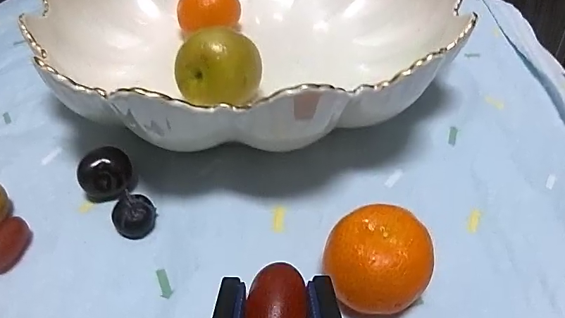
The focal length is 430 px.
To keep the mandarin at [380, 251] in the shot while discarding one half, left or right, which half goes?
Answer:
left
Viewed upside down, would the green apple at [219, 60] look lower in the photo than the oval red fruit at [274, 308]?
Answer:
yes
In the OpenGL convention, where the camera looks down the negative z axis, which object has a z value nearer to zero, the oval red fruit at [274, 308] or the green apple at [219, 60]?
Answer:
the oval red fruit
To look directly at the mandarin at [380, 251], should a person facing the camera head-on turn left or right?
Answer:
left
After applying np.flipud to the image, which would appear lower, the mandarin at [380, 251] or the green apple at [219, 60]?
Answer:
the green apple
